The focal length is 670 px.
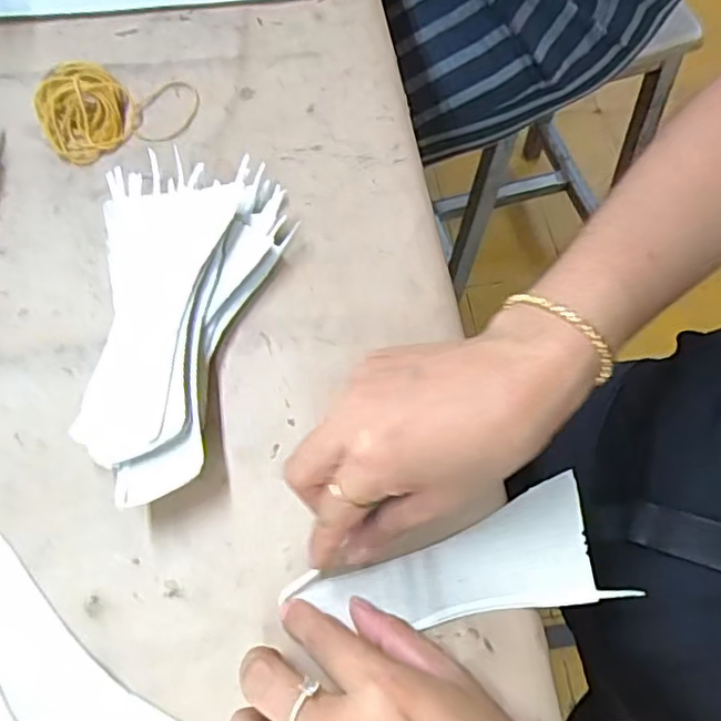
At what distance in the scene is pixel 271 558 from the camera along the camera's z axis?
0.33 m

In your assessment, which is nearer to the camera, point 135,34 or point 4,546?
point 4,546

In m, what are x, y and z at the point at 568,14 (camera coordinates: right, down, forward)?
(0.204, -0.339, 0.662)

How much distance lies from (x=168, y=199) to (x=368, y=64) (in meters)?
0.18

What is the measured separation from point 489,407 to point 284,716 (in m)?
0.14

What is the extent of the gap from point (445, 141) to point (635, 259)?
496mm

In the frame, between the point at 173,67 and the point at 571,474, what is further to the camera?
the point at 173,67

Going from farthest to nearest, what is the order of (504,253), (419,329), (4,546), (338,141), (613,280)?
(504,253), (338,141), (419,329), (4,546), (613,280)

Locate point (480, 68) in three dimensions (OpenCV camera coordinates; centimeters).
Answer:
(12.2, -29.6, 68.3)

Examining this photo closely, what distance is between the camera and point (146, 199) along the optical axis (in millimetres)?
389

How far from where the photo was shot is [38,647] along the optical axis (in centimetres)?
30.8

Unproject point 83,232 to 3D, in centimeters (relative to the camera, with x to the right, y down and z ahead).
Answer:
(-16.7, -7.7, 40.8)

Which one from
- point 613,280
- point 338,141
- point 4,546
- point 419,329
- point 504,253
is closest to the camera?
point 613,280

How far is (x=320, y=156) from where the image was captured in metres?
0.44

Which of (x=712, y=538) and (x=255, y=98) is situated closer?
(x=712, y=538)

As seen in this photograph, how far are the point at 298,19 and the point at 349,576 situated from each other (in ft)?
1.28

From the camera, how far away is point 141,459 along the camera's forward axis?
1.054 feet

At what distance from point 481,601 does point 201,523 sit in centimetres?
14.2

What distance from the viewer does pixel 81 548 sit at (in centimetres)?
32.9

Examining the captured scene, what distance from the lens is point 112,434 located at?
0.33 meters

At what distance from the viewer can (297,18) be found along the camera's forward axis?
0.49 m

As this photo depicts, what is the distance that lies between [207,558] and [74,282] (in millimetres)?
181

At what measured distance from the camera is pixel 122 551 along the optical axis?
329 millimetres
